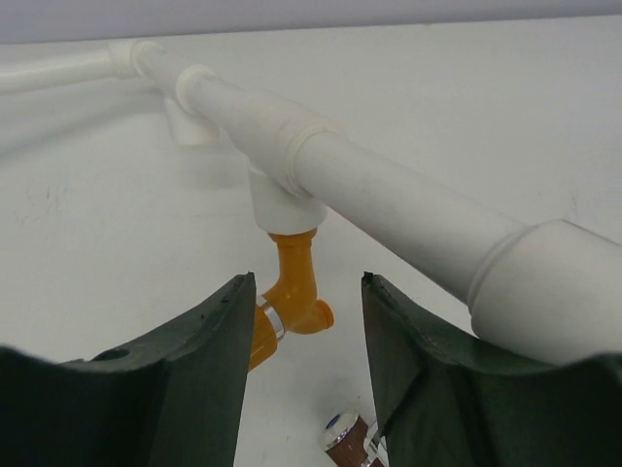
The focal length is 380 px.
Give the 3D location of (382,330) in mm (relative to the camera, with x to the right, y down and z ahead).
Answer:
(21, 27, 111)

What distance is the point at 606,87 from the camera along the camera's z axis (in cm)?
42.3

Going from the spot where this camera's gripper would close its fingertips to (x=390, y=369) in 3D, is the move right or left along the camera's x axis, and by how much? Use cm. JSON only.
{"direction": "right", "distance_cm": 2.2}

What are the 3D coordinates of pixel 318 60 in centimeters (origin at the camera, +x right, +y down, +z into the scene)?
(0.8, -21.9, 46.4)

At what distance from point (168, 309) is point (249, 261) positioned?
0.088 meters

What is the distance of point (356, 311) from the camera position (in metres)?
0.348

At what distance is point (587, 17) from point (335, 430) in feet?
1.822

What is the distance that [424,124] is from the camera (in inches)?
16.54

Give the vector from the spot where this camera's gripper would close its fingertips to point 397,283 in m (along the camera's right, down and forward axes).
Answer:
(0.081, 0.024, 0.205)

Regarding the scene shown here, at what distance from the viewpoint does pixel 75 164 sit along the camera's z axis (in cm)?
42.8

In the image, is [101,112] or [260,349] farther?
[101,112]

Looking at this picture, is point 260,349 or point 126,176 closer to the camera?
point 260,349

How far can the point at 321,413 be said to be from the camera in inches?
12.54

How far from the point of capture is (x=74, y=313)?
14.29 inches

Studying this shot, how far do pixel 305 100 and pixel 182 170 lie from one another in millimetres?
163

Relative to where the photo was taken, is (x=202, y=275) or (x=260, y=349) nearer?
(x=260, y=349)

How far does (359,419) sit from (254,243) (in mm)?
185

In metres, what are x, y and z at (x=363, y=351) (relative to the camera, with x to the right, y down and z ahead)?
(0.046, 0.100, 0.334)

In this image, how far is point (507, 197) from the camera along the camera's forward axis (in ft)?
1.250

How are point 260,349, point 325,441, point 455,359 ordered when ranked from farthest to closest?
point 325,441, point 260,349, point 455,359

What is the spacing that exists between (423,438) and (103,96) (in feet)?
1.720

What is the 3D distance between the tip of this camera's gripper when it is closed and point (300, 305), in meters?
0.122

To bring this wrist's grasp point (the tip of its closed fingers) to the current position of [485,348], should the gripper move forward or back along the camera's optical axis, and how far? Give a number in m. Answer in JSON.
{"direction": "back", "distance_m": 0.072}

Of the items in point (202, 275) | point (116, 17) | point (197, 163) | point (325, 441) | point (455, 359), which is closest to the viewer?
point (455, 359)

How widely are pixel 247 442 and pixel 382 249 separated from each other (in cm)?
20.8

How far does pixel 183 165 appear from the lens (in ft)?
1.369

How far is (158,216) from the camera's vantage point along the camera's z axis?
1.297 ft
